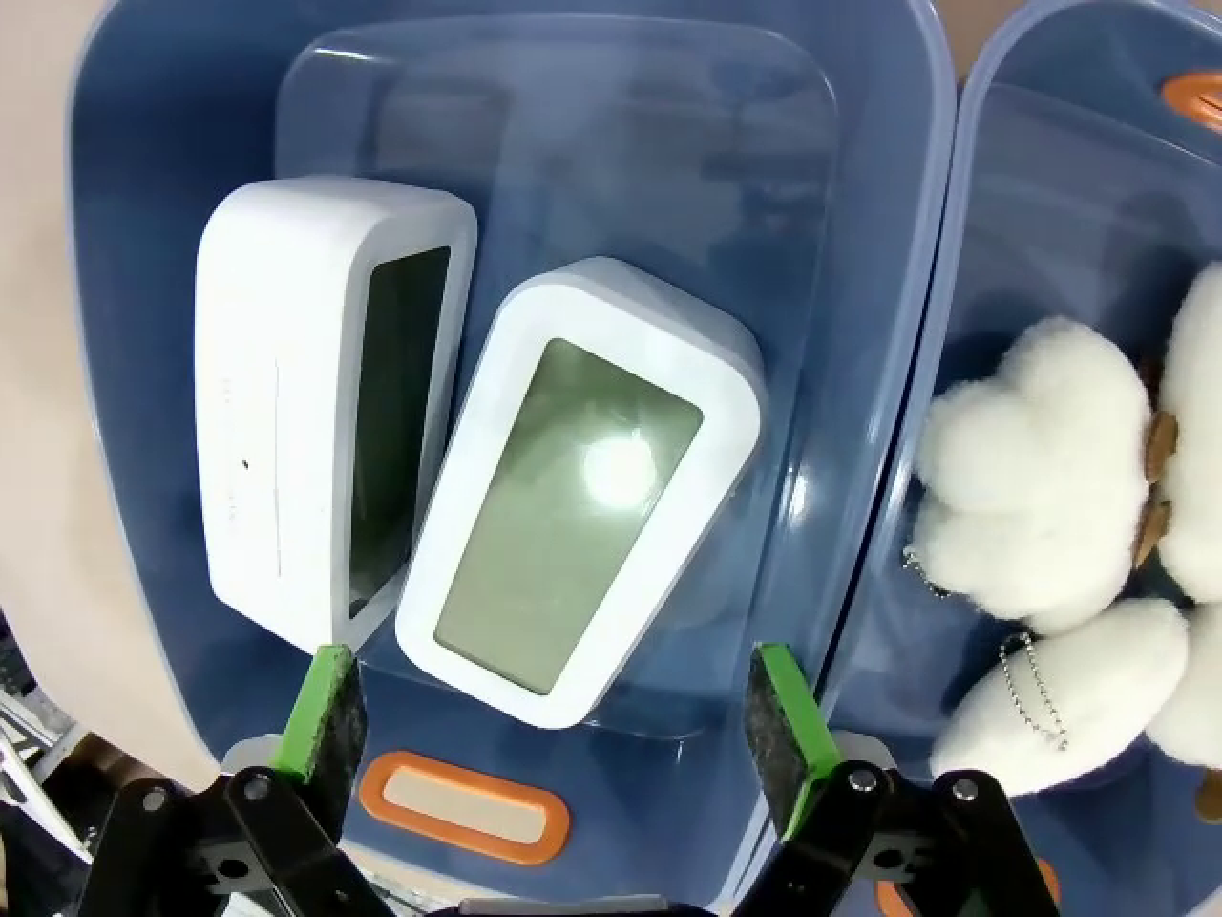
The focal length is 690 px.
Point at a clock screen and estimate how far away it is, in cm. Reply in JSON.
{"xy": [575, 507], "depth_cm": 17.8}
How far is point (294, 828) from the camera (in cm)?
7.8
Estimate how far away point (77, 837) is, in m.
1.197
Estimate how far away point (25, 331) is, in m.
0.283
